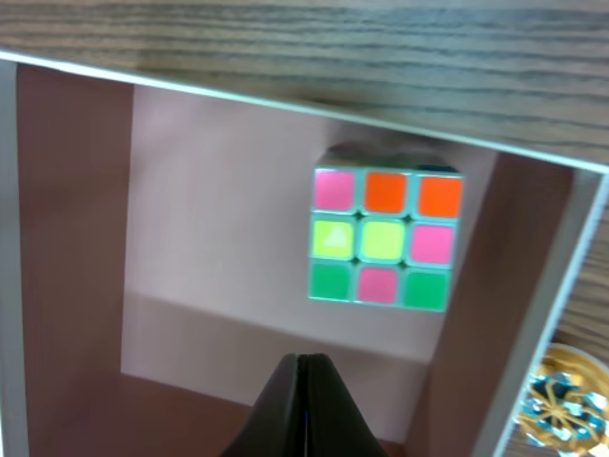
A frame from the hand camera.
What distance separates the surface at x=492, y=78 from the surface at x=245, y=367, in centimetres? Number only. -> 20.7
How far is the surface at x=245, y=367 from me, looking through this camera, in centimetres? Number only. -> 25.1
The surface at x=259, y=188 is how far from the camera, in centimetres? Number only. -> 21.9
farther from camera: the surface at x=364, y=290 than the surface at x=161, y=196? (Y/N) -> N
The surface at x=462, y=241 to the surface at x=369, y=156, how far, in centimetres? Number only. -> 6.5
